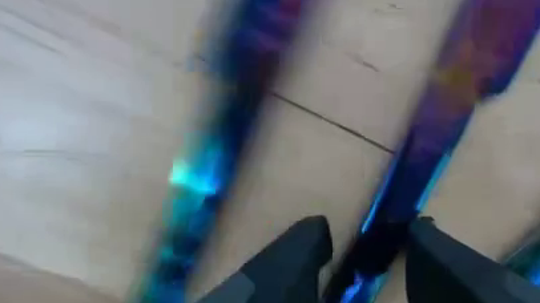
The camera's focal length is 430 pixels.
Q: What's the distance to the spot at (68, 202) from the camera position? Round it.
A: 10 cm
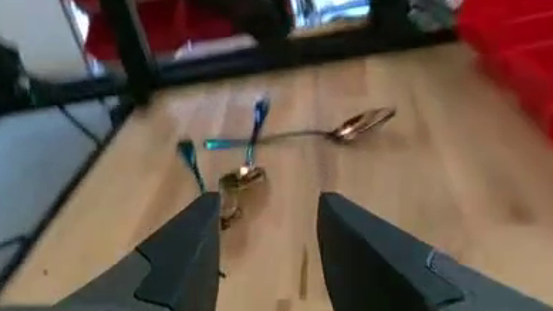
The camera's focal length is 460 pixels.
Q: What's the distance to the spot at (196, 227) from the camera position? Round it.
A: 8 cm
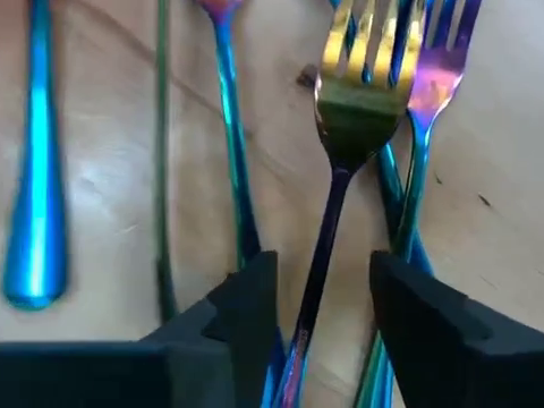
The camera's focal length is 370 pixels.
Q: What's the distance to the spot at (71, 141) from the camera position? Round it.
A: 11 cm
